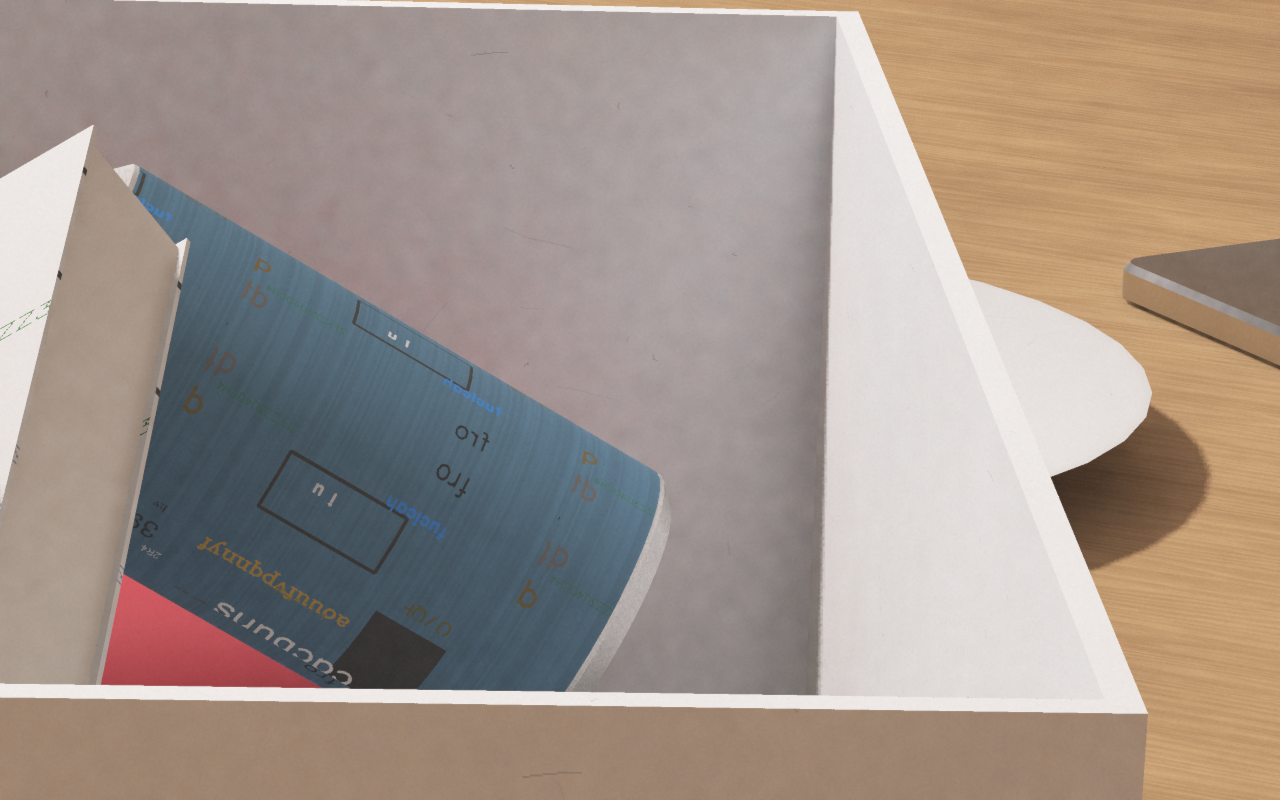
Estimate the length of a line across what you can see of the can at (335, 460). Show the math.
Real span ≈ 6.5 cm
Opposite edges: (232, 636), (413, 328)
Apparent span = √((413 - 232)² + (636 - 328)²) = 357 px
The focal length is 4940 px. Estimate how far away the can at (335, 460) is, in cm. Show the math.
Distance from the camera = focal length × real span / apparent span = 4940 × 6.5 / 357 = 89.9 cm
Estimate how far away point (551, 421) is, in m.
0.911
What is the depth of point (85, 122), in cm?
99.7
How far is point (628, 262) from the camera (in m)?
1.011
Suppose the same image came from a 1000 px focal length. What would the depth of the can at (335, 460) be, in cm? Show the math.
Distance from the camera = focal length × real span / apparent span = 1000 × 6.5 / 357 = 18.2 cm
